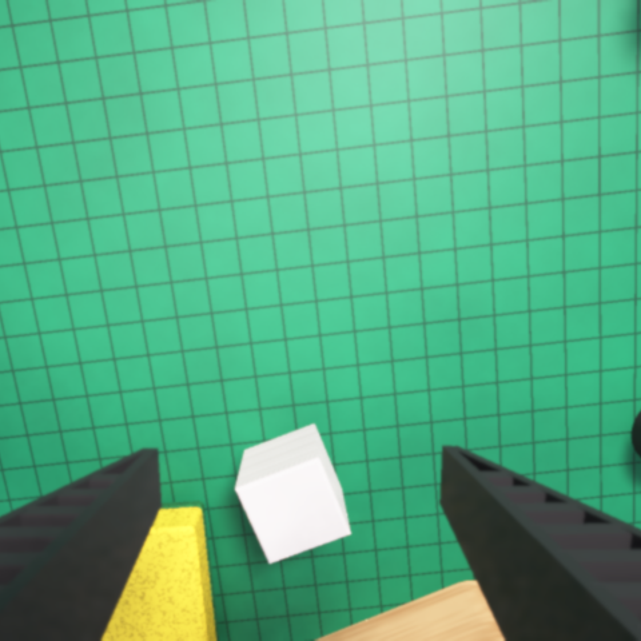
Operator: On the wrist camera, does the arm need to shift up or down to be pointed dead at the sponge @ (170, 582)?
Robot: down
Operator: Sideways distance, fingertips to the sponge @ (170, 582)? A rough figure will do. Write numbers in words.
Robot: seven centimetres left
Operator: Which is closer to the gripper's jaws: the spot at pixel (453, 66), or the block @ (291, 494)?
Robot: the block @ (291, 494)
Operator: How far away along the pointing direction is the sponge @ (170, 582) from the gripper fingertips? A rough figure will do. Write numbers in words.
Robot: eleven centimetres
